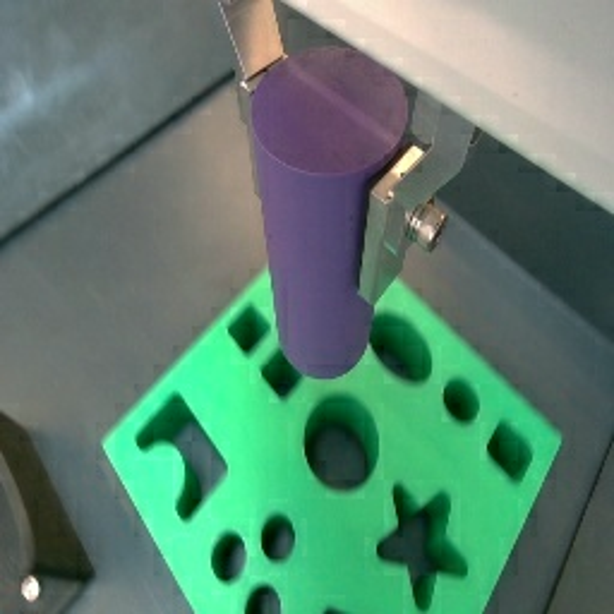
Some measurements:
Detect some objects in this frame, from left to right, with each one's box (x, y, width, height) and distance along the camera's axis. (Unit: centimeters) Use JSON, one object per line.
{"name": "black plastic part", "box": [0, 413, 94, 201], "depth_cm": 22.6}
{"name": "green shape sorting board", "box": [103, 273, 458, 341], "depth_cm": 24.6}

